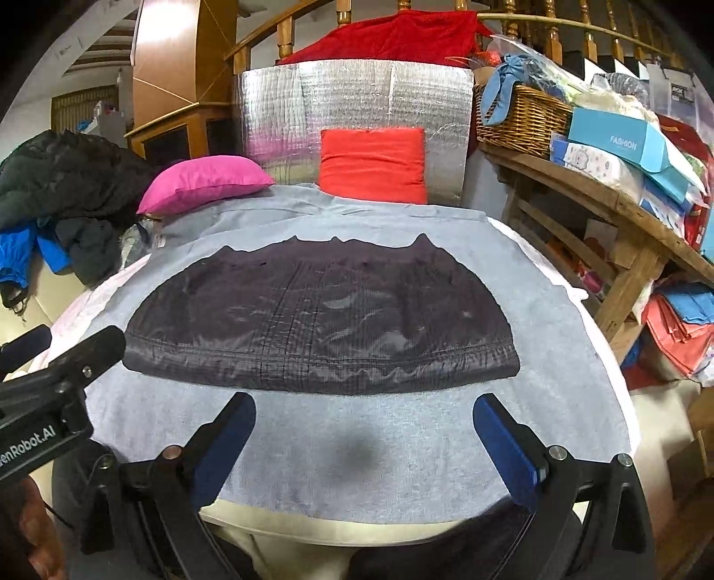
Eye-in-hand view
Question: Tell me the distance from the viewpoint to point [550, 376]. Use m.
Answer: 0.315 meters

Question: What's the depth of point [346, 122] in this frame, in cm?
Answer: 90.3 centimeters

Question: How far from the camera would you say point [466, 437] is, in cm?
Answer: 25.3 centimeters

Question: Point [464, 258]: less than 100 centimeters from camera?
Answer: Yes

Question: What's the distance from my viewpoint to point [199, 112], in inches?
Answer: 27.4 inches

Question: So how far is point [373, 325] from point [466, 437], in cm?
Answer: 17.3 centimeters

